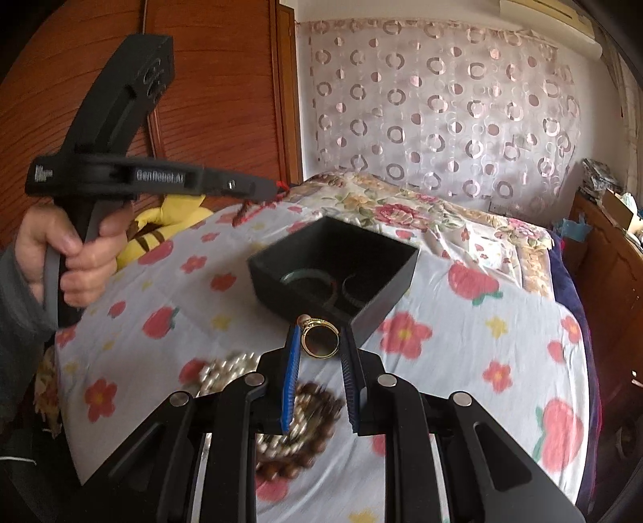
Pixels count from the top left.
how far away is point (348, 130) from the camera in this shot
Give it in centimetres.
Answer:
Approx. 186.5 centimetres
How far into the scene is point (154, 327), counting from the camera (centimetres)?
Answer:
Approx. 23.9 centimetres
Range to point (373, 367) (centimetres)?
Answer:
Approx. 8.7 centimetres
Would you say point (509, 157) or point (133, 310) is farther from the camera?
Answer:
Point (509, 157)
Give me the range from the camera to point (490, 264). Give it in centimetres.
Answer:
Approx. 73.4 centimetres
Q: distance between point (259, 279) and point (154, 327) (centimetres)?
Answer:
Approx. 14.7 centimetres
